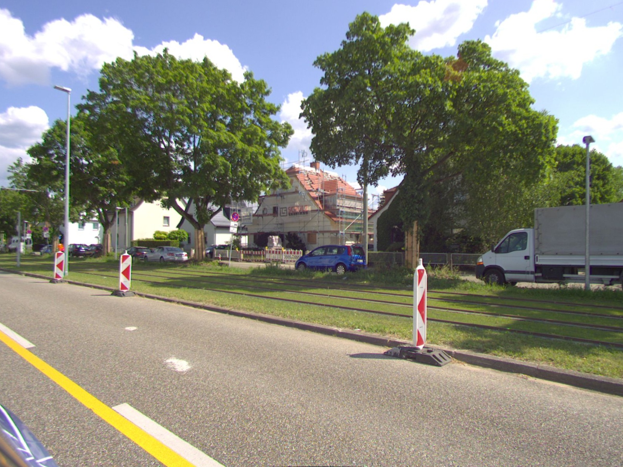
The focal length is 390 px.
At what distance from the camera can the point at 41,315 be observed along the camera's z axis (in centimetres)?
806

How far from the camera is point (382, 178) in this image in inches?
851

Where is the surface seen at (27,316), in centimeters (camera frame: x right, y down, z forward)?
(-569, 161, 793)

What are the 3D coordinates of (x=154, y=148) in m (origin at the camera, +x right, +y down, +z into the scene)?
(-10.12, -5.32, 25.32)

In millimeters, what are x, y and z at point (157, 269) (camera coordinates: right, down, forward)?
(-10100, 2284, 25876)

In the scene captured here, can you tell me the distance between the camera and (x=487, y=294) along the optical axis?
11854 millimetres

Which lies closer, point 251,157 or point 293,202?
point 251,157

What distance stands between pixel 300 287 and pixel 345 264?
16.5 ft

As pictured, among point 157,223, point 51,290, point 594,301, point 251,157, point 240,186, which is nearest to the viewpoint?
point 594,301

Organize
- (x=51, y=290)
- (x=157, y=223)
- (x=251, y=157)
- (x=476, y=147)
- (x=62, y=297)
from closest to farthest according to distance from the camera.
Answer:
(x=62, y=297) → (x=51, y=290) → (x=476, y=147) → (x=251, y=157) → (x=157, y=223)

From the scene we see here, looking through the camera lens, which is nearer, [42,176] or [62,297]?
[62,297]

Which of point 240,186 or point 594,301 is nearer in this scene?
point 594,301

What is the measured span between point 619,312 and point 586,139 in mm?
5353

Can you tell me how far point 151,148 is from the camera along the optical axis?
82.9 ft

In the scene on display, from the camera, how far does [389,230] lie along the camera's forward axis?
3268cm

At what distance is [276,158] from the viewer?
28221 mm

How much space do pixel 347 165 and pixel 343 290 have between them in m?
8.26

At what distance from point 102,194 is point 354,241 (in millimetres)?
24338

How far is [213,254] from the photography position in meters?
40.0

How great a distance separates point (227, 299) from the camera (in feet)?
35.2

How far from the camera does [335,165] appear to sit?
19.6 m

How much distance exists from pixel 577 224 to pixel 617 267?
1644mm

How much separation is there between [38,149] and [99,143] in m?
15.4
